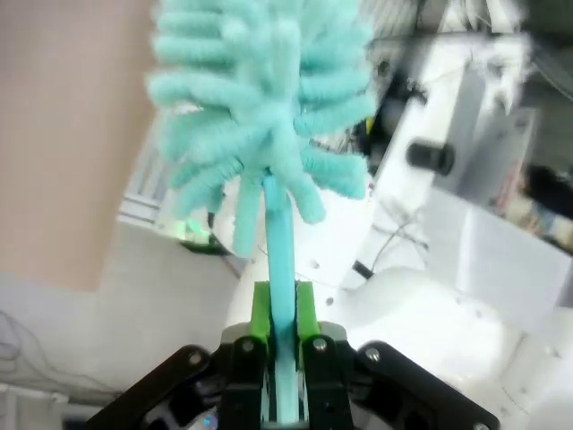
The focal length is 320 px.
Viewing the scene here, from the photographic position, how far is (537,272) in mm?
477

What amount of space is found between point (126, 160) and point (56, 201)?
0.392ft

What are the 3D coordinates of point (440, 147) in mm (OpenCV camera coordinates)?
(362, -173, 706)

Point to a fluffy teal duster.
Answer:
(259,107)

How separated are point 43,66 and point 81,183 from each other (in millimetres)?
175

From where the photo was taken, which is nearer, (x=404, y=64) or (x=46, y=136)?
(x=46, y=136)

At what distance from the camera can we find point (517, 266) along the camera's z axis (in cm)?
52.2

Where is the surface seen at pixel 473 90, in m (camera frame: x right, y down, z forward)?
(0.561, -0.393, 0.820)

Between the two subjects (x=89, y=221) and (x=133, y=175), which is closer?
(x=89, y=221)

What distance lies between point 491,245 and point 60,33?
32.30 inches

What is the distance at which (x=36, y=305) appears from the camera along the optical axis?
3.752 ft

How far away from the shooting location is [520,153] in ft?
2.41

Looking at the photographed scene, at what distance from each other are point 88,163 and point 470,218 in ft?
2.26

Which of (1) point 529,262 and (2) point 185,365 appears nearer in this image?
(2) point 185,365

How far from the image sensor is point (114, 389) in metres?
1.50

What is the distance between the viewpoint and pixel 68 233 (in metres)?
0.40

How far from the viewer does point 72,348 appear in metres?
1.30

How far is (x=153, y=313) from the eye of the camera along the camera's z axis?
1.49 meters
